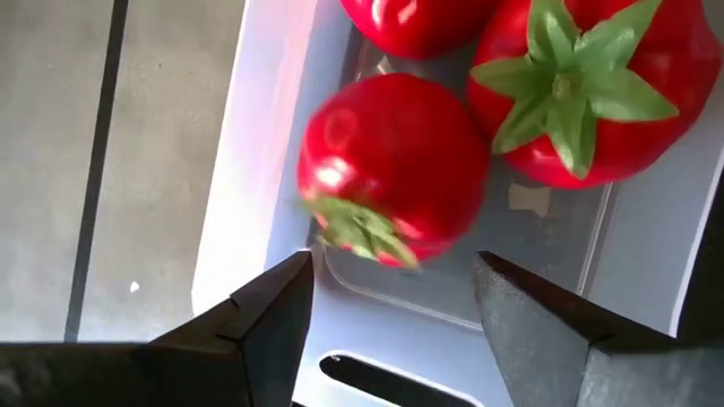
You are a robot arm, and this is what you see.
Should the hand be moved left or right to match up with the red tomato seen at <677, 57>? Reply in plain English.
For the red tomato seen at <677, 57>, it's right.
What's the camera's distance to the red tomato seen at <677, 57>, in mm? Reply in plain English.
Roughly 86 millimeters.
